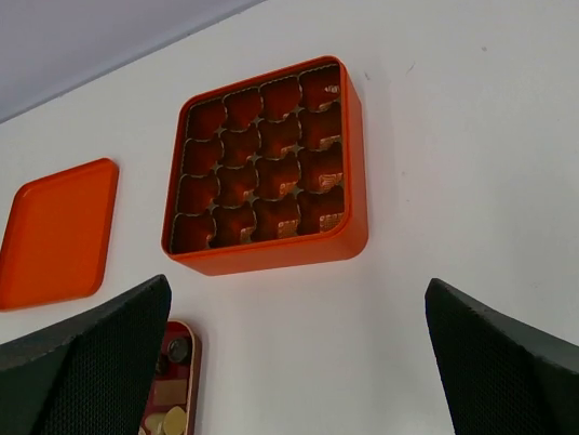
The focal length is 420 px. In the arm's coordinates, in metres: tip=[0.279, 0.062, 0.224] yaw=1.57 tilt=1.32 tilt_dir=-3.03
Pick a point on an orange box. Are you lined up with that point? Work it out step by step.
Orange box: at (304, 105)
Going straight down, the gripper lands at: (410, 365)
Error right in the picture ≈ -0.070 m
Error up in the picture ≈ 0.240 m
Picture right, in the arm's axes = (cos(yaw), sin(yaw)) = (cos(1.57), sin(1.57)) = (0.001, 1.000)
Picture up, in the arm's axes = (-sin(yaw), cos(yaw)) = (-1.000, 0.001)
Move = error right * picture right + error up * picture up = -0.070 * (0.001, 1.000) + 0.240 * (-1.000, 0.001) = (-0.240, -0.070) m
Goal = tip + move = (0.279, 0.062) + (-0.240, -0.070) = (0.039, -0.008) m
Distance to move = sqrt((-0.240)^2 + (-0.070)^2) = 0.250 m
Lined up (within 0.02 m)? 0.250 >= 0.02, so no
